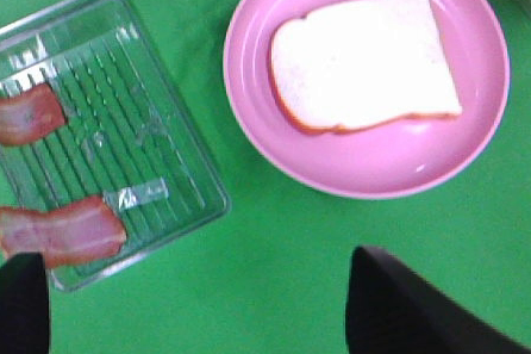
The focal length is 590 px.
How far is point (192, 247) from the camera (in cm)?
44.7
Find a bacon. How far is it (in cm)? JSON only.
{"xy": [19, 120], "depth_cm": 46.2}
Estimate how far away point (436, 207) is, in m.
0.45
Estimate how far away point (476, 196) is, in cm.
44.9
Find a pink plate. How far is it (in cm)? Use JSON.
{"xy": [400, 157], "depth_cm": 44.9}
